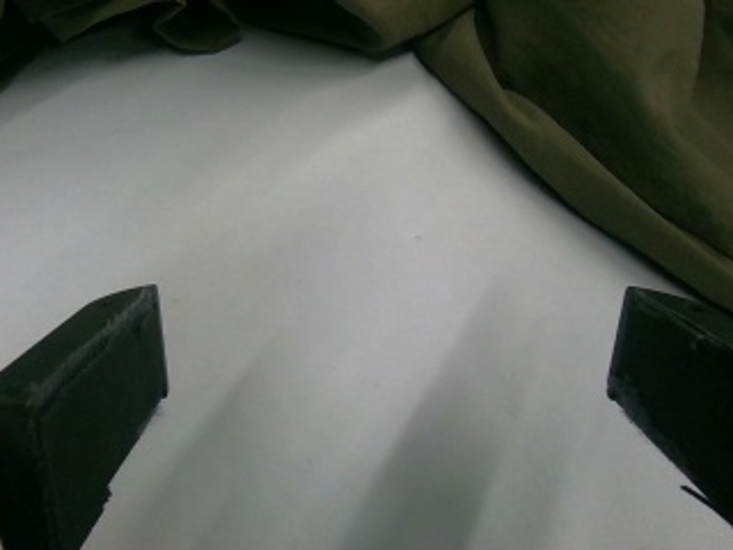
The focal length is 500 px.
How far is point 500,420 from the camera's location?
0.133 m

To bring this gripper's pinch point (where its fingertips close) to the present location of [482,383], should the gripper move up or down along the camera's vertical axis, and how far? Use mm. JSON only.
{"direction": "down", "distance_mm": 22}

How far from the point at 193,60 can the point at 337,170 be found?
7.3cm

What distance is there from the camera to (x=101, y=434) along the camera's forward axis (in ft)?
0.220

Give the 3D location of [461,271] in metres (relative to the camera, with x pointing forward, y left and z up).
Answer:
(0.156, -0.029, 0.001)

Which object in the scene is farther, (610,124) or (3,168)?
(610,124)

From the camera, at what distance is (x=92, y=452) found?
6.5 centimetres

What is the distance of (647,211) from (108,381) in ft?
0.555

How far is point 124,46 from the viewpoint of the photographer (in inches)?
7.10

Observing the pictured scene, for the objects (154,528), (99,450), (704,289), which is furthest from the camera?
(704,289)

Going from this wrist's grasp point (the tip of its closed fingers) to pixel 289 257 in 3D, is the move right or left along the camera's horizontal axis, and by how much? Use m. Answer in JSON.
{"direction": "left", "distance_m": 0.027}

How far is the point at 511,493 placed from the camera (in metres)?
0.123

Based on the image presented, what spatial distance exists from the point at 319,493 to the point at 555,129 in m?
0.146

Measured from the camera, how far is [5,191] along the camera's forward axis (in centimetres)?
13.9

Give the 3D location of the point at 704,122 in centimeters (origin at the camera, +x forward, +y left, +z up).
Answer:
(21.3, -14.1, 6.4)

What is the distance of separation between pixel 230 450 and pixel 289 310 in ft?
0.131

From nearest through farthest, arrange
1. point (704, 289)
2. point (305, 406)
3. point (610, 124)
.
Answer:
point (305, 406) < point (704, 289) < point (610, 124)

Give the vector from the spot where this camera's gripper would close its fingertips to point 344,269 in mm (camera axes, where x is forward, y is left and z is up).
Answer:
(34, 11, 9)

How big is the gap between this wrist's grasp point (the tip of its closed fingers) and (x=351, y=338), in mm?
26

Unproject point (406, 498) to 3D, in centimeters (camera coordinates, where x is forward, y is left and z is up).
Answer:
(11.7, -0.9, -5.3)

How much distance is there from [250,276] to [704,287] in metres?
0.147

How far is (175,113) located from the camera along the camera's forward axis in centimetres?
16.8

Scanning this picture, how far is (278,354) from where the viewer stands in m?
0.130

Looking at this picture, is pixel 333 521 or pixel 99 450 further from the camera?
pixel 333 521

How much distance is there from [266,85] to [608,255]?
13.5cm

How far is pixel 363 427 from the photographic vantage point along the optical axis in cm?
12.4

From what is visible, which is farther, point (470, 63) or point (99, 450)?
point (470, 63)
